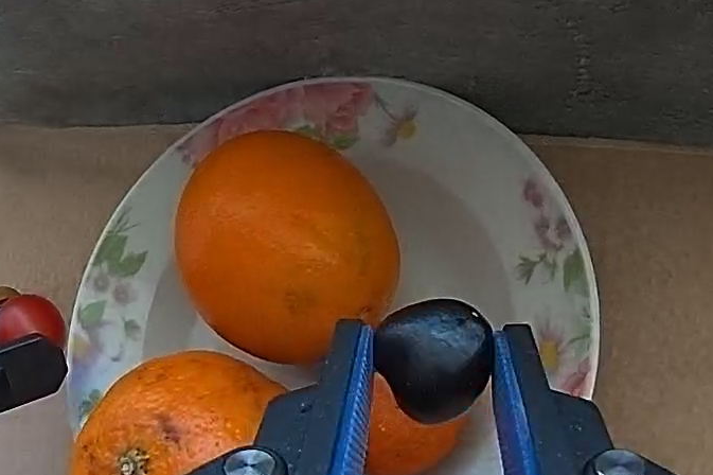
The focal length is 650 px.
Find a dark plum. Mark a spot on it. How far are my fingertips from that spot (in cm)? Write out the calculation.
Where the fingertips would meet: pixel (429, 356), depth: about 12.9 cm
Dark plum: pixel (434, 372), depth: about 11.0 cm
Ahead = object depth - fingertip depth = 11.0 - 12.9 = -1.9 cm
Right of the fingertips: about 0.1 cm
Down from the fingertips: about -0.2 cm
Straight-line distance = sqrt(ahead^2 + right^2 + down^2) = sqrt((-1.9)^2 + 0.1^2 + (-0.2)^2) = 1.9 cm
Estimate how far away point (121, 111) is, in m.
0.245
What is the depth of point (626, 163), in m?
0.204
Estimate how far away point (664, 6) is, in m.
0.144
